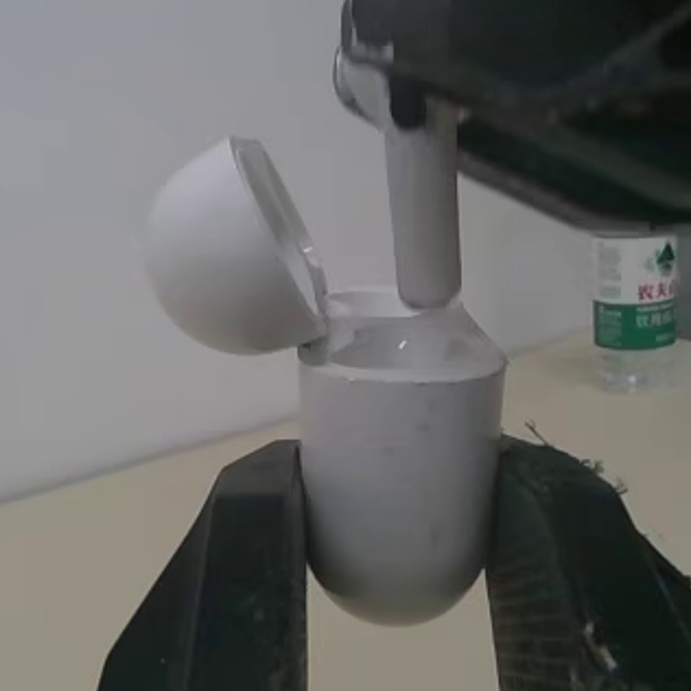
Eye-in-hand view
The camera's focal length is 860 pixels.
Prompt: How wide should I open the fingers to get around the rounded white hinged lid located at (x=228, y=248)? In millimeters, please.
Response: 15 millimeters.

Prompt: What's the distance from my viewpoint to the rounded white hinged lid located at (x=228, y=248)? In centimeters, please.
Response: 7.6 centimeters.

